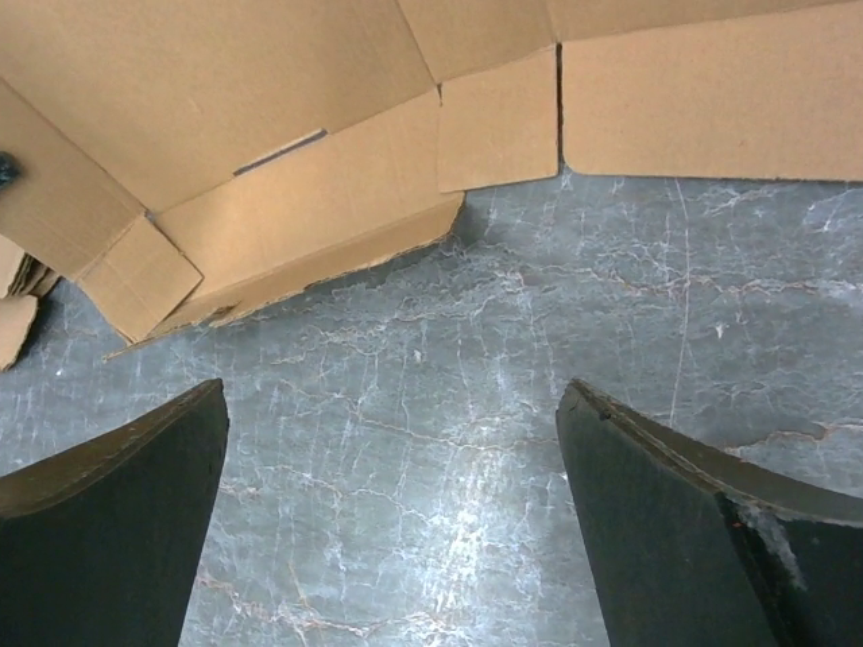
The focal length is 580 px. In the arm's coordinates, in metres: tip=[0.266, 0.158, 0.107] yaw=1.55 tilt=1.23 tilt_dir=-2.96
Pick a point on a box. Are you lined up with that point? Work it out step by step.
Box: pixel (251, 140)
Going straight down, the gripper lands at: (510, 429)
Error right in the picture ≈ -0.119 m
Error up in the picture ≈ 0.152 m
Picture right, in the arm's axes = (cos(yaw), sin(yaw)) = (cos(1.55), sin(1.55)) = (0.021, 1.000)
Picture up, in the arm's axes = (-sin(yaw), cos(yaw)) = (-1.000, 0.021)
Move = error right · picture right + error up · picture up = -0.119 · (0.021, 1.000) + 0.152 · (-1.000, 0.021) = (-0.154, -0.116) m
Target = tip + move = (0.266, 0.158) + (-0.154, -0.116) = (0.112, 0.042) m
Length of the move = √((-0.154)² + (-0.116)²) = 0.193 m
Lined up (within 0.02 m)? 0.193 ≥ 0.02, so no
